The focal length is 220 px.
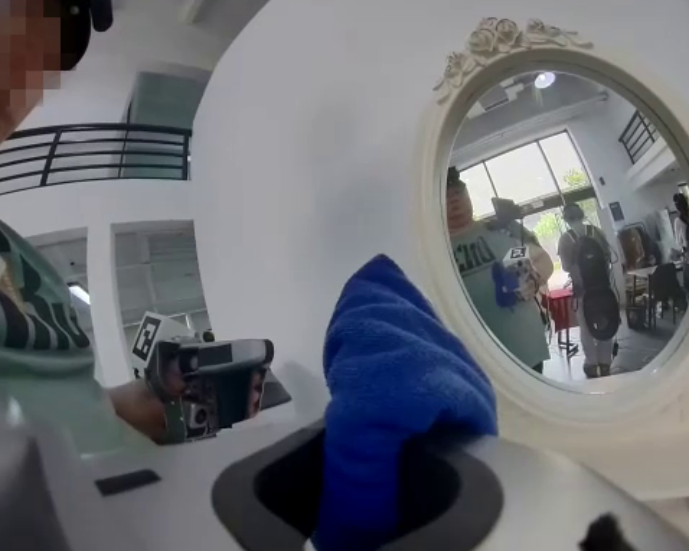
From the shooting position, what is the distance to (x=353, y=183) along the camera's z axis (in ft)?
1.730

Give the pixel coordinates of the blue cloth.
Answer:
(394, 385)

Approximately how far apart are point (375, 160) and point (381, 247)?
20.3 centimetres

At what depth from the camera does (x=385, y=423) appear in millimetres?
69

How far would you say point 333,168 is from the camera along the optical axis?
1.875ft

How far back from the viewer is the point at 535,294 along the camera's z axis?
11.22 inches

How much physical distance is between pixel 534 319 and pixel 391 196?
14.47 inches

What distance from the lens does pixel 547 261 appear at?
272 mm

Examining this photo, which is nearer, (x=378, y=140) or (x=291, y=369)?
(x=378, y=140)

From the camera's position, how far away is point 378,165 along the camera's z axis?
0.474 metres

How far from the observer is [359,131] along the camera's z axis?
1.648 feet

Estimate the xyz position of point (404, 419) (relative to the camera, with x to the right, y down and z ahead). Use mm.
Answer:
(22, 53, 68)

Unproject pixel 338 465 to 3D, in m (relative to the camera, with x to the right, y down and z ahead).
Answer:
(-0.004, 0.077, 0.070)

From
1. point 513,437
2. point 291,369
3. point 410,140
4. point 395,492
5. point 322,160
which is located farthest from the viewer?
point 291,369

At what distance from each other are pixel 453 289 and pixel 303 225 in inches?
19.50

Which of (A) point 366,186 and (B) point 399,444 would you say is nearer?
(B) point 399,444

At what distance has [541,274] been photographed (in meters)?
0.279

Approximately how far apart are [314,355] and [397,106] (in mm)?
738
